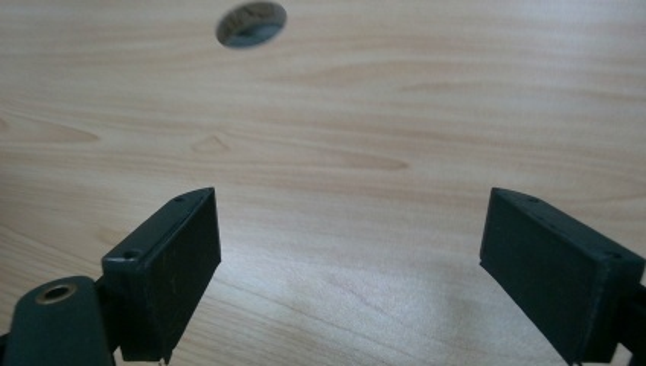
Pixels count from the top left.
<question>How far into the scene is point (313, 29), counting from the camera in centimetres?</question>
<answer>21.2</answer>
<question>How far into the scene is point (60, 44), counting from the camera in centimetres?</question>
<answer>24.6</answer>
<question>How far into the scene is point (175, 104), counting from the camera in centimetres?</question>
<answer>19.8</answer>
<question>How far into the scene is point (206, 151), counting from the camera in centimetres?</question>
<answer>17.8</answer>
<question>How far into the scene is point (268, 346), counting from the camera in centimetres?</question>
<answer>13.0</answer>
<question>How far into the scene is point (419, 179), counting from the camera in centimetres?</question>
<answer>15.4</answer>
